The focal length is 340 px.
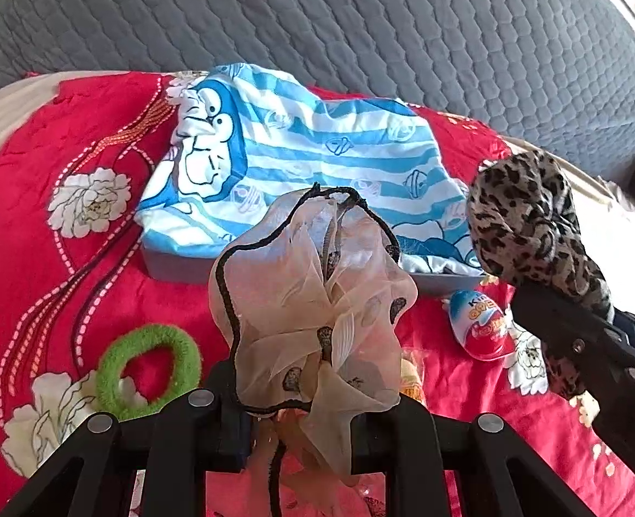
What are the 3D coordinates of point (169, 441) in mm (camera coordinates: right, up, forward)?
(-32, -40, 61)

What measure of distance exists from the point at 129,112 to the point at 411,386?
0.44 meters

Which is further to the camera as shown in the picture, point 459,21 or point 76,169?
point 459,21

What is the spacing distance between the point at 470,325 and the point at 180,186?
0.937 feet

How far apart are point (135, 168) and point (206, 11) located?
366 mm

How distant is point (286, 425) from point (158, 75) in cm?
54.4

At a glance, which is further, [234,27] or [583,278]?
[234,27]

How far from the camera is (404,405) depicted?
0.256 ft

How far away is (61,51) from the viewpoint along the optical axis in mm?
410

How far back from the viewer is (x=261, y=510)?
0.07m

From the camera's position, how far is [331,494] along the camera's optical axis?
7.2 cm

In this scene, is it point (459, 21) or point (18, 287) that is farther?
point (459, 21)

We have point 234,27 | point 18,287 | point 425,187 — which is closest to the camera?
point 18,287

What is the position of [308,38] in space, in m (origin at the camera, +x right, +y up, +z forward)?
(-0.012, 0.397, 0.521)

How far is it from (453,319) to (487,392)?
0.07 m

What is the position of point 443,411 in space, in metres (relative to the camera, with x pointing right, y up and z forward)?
(0.100, -0.119, 0.232)

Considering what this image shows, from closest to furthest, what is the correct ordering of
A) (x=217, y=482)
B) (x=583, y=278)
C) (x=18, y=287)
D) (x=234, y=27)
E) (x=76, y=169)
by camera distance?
(x=217, y=482), (x=583, y=278), (x=18, y=287), (x=76, y=169), (x=234, y=27)

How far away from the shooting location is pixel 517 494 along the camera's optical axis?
1.99 inches

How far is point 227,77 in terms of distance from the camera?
13.02 inches

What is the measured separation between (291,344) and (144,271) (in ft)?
0.71

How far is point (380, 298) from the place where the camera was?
89mm

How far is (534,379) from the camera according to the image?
0.849 ft

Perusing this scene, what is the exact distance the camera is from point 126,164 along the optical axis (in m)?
0.31
